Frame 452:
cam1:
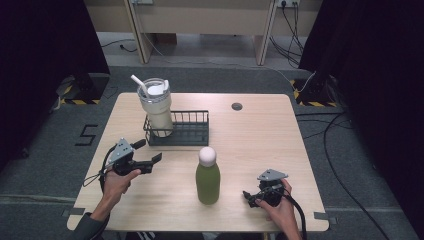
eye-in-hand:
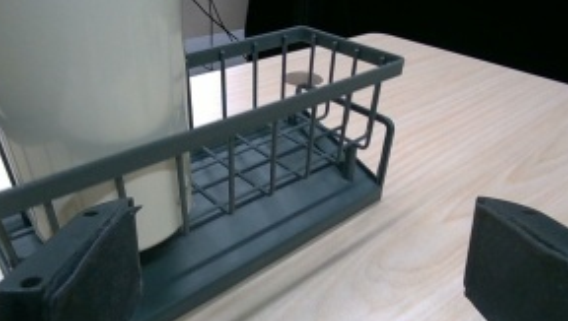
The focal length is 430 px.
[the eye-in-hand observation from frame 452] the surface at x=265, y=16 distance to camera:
162.6 centimeters
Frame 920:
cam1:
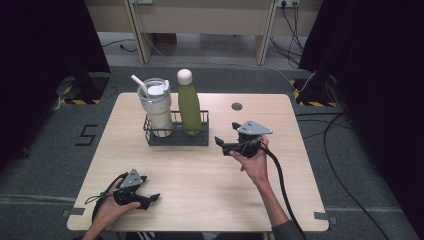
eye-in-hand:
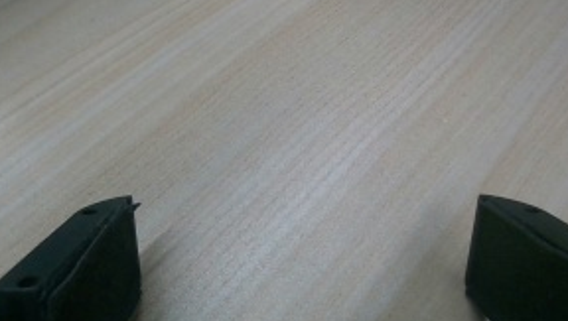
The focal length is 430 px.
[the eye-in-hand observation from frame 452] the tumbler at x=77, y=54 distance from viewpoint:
13.9 centimeters
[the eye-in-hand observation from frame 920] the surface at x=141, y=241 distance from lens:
10.6 centimeters
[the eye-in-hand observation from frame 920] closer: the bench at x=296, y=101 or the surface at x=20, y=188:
the surface at x=20, y=188
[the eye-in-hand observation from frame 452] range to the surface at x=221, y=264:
23.0 centimeters
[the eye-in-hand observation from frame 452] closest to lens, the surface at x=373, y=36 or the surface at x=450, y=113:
the surface at x=450, y=113
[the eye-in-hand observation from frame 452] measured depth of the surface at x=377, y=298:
23.4 centimeters
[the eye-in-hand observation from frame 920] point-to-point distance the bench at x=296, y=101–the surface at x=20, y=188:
8.2 centimeters
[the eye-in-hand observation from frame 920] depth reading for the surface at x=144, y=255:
10.4 centimeters
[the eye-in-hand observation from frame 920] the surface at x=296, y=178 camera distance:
11.7 centimeters
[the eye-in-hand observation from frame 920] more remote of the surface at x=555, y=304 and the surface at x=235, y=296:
the surface at x=235, y=296
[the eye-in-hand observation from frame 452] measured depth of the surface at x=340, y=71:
56.5 centimeters
